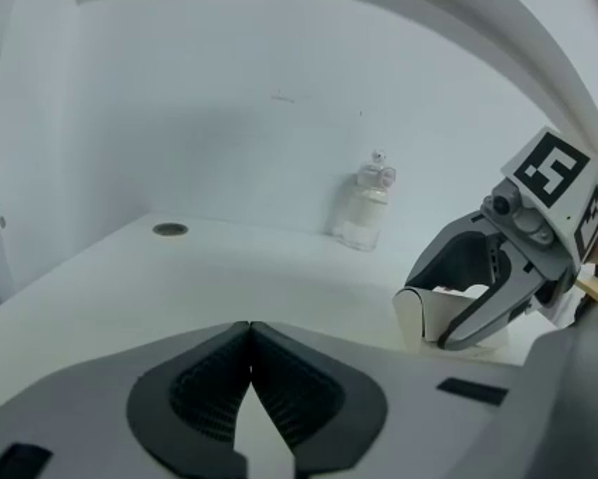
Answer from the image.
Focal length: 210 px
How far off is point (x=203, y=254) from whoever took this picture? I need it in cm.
29.9 cm.
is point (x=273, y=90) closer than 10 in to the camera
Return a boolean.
False
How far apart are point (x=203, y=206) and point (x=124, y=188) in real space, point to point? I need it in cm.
19.3 cm.
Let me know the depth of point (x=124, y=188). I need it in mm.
361 mm.
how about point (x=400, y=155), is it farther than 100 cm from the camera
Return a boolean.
False
